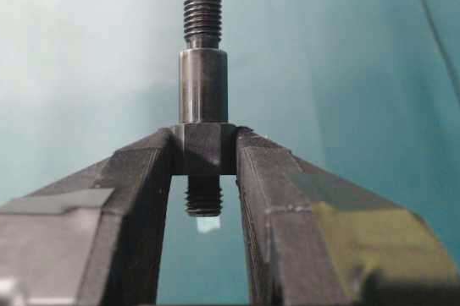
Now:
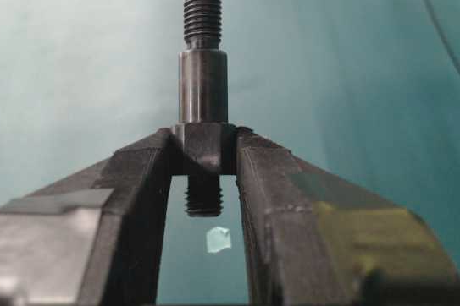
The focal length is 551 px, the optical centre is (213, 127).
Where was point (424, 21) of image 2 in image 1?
[414, 3]
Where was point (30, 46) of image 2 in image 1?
[22, 15]
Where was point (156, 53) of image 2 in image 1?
[149, 27]
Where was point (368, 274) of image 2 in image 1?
on the gripper
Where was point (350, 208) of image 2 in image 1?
on the gripper
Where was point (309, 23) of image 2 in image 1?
[301, 1]
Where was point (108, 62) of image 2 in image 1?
[101, 35]
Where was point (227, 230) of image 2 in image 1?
hidden
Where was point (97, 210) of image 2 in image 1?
on the gripper
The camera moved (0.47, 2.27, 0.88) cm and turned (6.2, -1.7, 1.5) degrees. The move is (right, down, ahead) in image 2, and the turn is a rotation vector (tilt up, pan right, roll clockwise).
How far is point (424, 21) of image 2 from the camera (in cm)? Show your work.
In image 1: (414, 3)
Lens distortion: small
Without the rotation = (414, 3) rotated by (-6.2, 1.7, -1.5) degrees = (426, 58)
Disparity in y = 58 − 21 = 37 px
Pixels from centre = 58 − 127 = -69 px
Depth = (focal length × move down − pixels from centre × move ahead) / disparity = (551 × 2.27 − (-69) × 0.88) / 37 = (1250.77 − (-60.72)) / 37 = 1311.49 / 37 = 35.4 cm
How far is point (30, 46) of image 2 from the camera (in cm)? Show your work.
In image 1: (22, 15)
Lens distortion: small
Without the rotation = (22, 15) rotated by (-6.2, 1.7, -1.5) degrees = (41, 81)
Disparity in y = 81 − 46 = 35 px
Pixels from centre = 81 − 127 = -46 px
Depth = (focal length × move down − pixels from centre × move ahead) / disparity = (551 × 2.27 − (-46) × 0.88) / 35 = (1250.77 − (-40.48)) / 35 = 1291.25 / 35 = 36.9 cm
